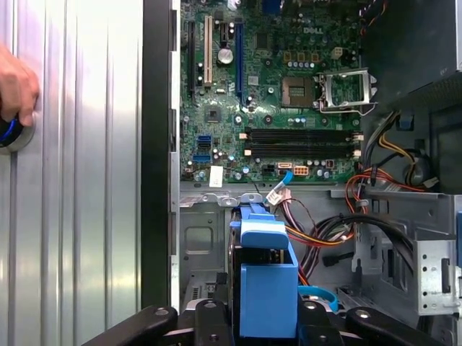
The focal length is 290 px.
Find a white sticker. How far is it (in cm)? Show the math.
Pixel: (215, 182)
Edge pixels: (215, 186), (217, 165)
Apparent span = √((217 - 215)² + (186 - 165)²) = 21 px
Physical span ≈ 2.4 cm
Depth = focal length · physical span / apparent span = 290 · 2.4 / 21 = 33.1 cm
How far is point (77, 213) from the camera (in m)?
0.369
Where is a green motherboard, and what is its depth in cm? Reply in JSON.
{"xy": [253, 61], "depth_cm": 37.4}
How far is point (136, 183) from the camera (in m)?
0.375
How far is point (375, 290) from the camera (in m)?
0.351
